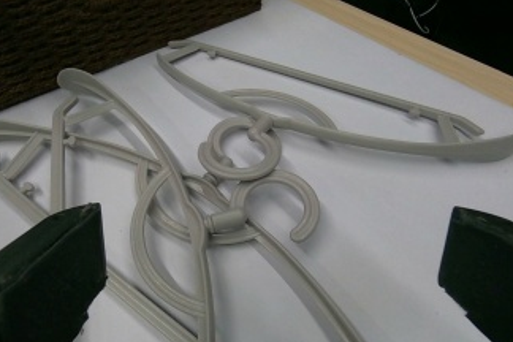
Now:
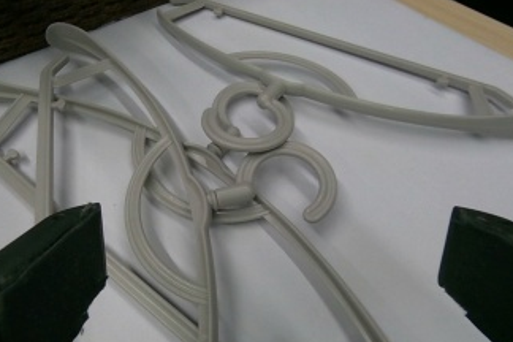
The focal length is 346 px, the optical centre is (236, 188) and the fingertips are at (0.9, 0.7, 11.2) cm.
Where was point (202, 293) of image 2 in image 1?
[200, 307]
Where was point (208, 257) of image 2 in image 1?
[205, 275]
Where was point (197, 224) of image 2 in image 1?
[195, 245]
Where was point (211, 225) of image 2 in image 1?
[208, 247]
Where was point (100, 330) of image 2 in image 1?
out of view
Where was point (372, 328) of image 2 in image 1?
[353, 335]
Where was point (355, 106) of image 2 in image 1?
[336, 137]
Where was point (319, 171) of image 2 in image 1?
[303, 196]
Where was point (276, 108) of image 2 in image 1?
[264, 140]
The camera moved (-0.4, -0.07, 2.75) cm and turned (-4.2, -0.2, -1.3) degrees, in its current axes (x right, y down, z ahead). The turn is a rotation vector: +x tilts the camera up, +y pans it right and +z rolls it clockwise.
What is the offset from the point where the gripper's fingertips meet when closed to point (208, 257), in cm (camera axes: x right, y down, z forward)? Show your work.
In image 1: (205, 275)
Lens distortion: small
With the camera's turn undone = (205, 275) rotated by (4.2, 0.2, 1.3) degrees = (205, 248)
Parallax in y = 248 − 257 = -9 px, too small to triangulate
Estimated depth ≈ 20.7 cm
Right of the camera = (x − centre x) × depth ÷ focal length = (208 − 236) × 20.7 ÷ 346 = -1.7 cm
Down from the camera = (y − centre y) × depth ÷ focal length = (257 − 188) × 20.7 ÷ 346 = 4.1 cm
Offset = (right, down, depth) − fingertips = (-1.7, 4.1, 20.7) − (0.9, 0.7, 11.2) = (-2.6, 3.4, 9.5) cm
Between the fingers? no
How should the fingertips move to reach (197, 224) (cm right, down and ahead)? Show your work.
In image 1: (195, 245)
Lens distortion: small
With the camera's turn undone = (195, 245) rotated by (4.2, 0.2, 1.3) degrees = (196, 218)
Parallax in y = 218 − 224 = -6 px, too small to triangulate
Estimated depth ≈ 21.9 cm
Right of the camera = (x − centre x) × depth ÷ focal length = (197 − 236) × 21.9 ÷ 346 = -2.5 cm
Down from the camera = (y − centre y) × depth ÷ focal length = (224 − 188) × 21.9 ÷ 346 = 2.3 cm
Offset = (right, down, depth) − fingertips = (-2.5, 2.3, 21.9) − (0.9, 0.7, 11.2) = (-3.4, 1.6, 10.7) cm
Between the fingers? no
